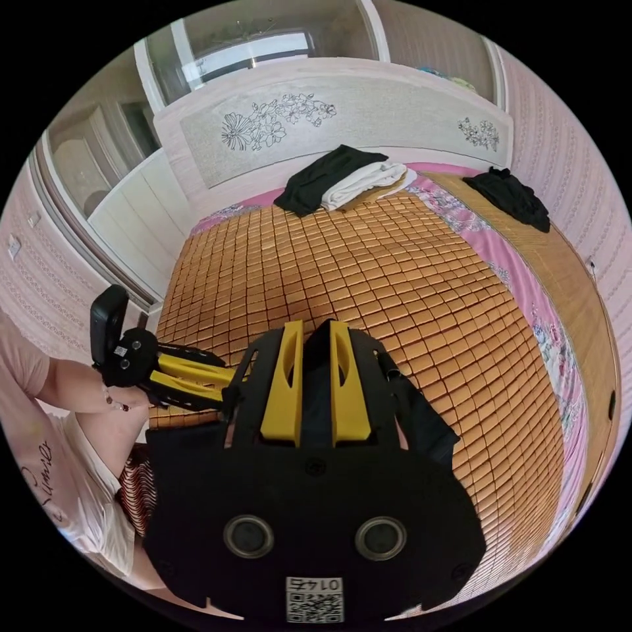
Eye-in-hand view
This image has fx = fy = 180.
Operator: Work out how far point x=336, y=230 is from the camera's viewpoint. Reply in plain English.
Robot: That's 0.456 m.
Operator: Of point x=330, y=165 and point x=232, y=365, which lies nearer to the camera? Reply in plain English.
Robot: It's point x=232, y=365.
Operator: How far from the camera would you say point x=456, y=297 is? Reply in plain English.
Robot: Point x=456, y=297 sits about 0.316 m away.
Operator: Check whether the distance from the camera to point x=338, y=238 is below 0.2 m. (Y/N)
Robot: N
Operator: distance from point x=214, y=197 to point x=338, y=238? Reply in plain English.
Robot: My estimate is 0.634 m.
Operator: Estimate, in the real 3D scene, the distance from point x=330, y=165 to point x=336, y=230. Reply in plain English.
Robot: Straight line: 0.281 m.
